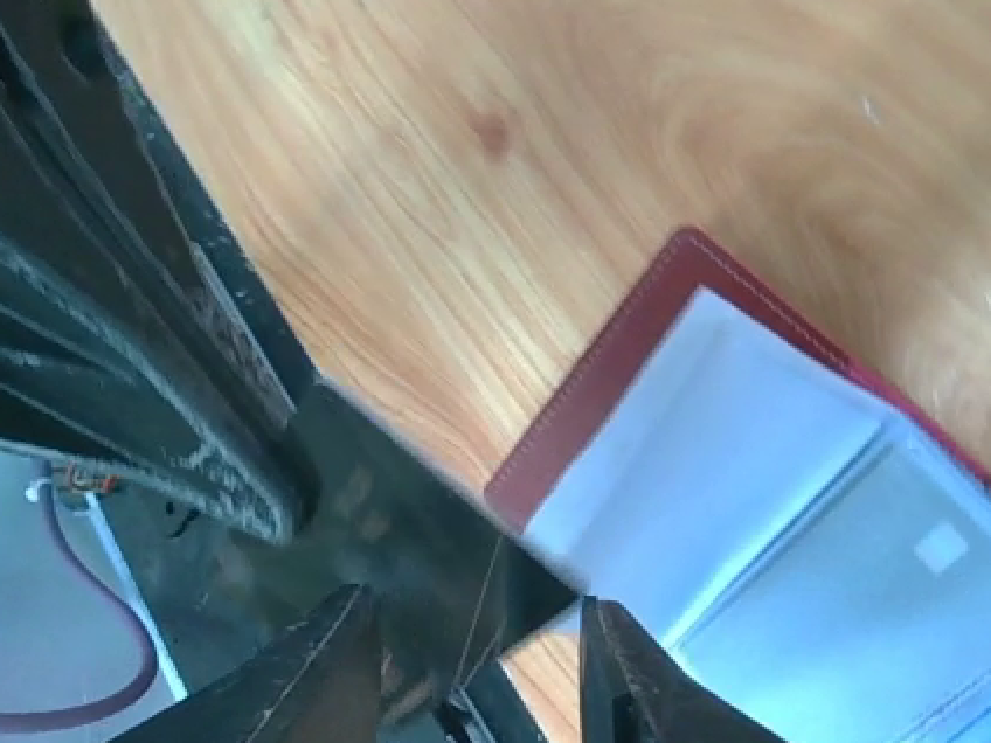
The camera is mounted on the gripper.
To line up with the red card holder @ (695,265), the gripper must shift right.
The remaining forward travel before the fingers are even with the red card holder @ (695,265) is 0.14 m.
